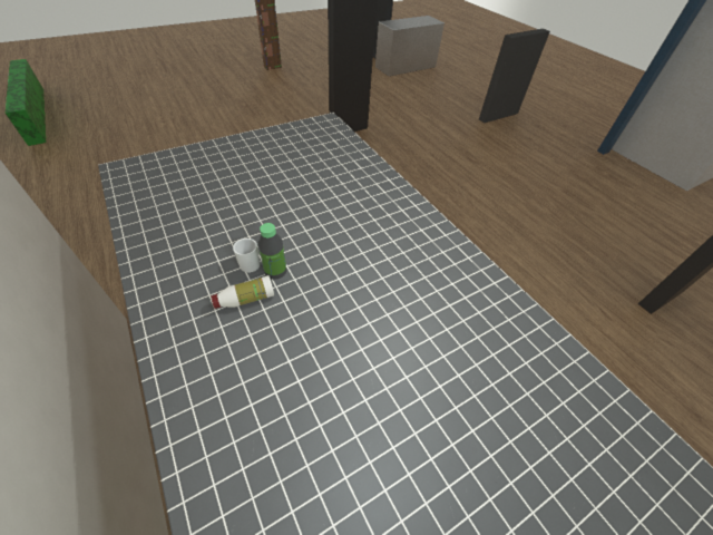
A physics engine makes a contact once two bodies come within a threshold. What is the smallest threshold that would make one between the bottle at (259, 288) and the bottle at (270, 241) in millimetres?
15 mm.
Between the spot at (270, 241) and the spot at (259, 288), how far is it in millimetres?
100 mm.
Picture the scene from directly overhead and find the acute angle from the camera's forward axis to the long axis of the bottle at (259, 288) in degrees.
64 deg.
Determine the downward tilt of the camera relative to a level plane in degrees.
49 deg.
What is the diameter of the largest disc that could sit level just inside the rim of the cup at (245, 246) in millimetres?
47 mm.
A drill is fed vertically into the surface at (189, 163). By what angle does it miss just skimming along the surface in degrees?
90 deg.
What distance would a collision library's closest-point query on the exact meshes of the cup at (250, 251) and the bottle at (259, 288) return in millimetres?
48 mm.
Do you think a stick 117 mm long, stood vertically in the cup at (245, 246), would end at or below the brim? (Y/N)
N.
